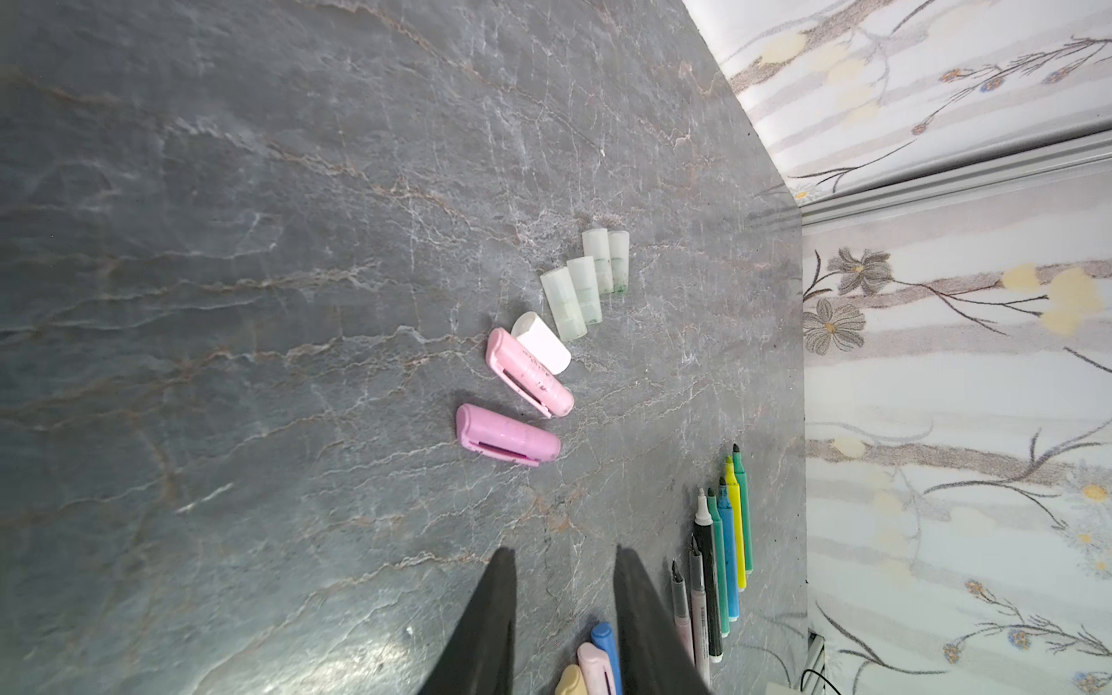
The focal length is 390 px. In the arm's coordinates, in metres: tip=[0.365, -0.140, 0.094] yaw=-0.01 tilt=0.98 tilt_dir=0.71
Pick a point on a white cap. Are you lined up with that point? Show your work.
White cap: at (530, 331)
Spot straight below the gripper: (565, 568)
Offset right in the picture ≈ 0.051 m (measured in the arm's xy plane; from this camera angle, the point appears left of the landing spot)
Offset up in the picture ≈ 0.067 m
Picture right, in the arm's axes = (cos(yaw), sin(yaw)) = (cos(-0.01), sin(-0.01)) = (1.000, -0.010)
Picture up, in the arm's axes = (-sin(yaw), cos(yaw)) = (0.010, 1.000)
Move = offset right × picture right + offset up × picture up = 0.051 × (1.000, -0.010) + 0.067 × (0.010, 1.000) = (0.052, 0.066) m
Target = tip + move = (0.365, -0.140) + (0.052, 0.066) = (0.417, -0.074) m
Distance to move = √(0.052² + 0.066²) = 0.084 m
Lined up (within 0.02 m)? 0.084 ≥ 0.02, so no
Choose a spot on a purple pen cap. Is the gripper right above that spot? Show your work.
Purple pen cap: at (507, 440)
Spot straight below the gripper: (565, 568)
Offset right in the picture ≈ 0.042 m (measured in the arm's xy plane; from this camera angle, the point appears left of the landing spot)
Offset up in the picture ≈ 0.019 m
Picture right, in the arm's axes = (cos(yaw), sin(yaw)) = (cos(-0.01), sin(-0.01)) = (1.000, -0.010)
Picture up, in the arm's axes = (-sin(yaw), cos(yaw)) = (0.010, 1.000)
Move = offset right × picture right + offset up × picture up = 0.042 × (1.000, -0.010) + 0.019 × (0.010, 1.000) = (0.042, 0.019) m
Target = tip + move = (0.365, -0.140) + (0.042, 0.019) = (0.407, -0.121) m
Distance to move = √(0.042² + 0.019²) = 0.046 m
Lined up (within 0.02 m)? 0.046 ≥ 0.02, so no
